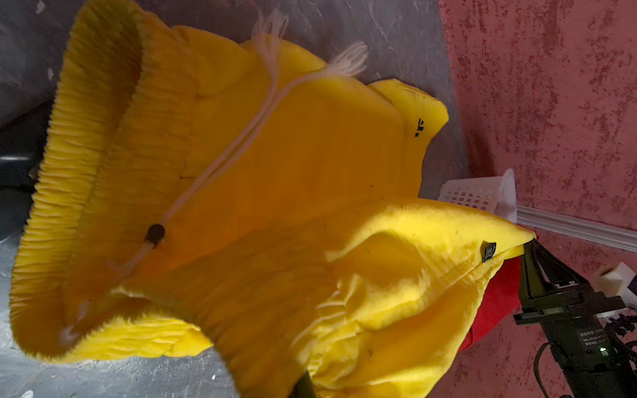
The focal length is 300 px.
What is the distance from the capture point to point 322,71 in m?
0.279

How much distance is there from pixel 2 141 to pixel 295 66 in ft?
0.640

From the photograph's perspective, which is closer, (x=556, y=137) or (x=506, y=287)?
(x=506, y=287)

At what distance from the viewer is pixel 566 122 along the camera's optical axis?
1.910 feet

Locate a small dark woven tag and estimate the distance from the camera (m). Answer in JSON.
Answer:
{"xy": [488, 251], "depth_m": 0.275}

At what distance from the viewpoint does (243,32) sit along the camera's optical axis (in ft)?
0.757

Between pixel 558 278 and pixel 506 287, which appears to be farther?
pixel 506 287

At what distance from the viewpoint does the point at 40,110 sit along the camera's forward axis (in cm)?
12.7

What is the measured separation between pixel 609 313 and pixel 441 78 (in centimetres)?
36.3

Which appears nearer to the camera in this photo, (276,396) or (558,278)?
(276,396)

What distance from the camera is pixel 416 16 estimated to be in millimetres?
426

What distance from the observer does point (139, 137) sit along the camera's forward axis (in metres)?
0.136

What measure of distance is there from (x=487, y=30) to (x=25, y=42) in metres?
0.565

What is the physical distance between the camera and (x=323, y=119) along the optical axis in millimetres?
275

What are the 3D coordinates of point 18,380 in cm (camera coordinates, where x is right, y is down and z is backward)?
(-18.3, 10.4, -15.9)

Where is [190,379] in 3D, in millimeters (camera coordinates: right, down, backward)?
(-119, 157, -265)

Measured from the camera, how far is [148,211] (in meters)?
0.149

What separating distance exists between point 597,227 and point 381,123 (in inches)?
28.02
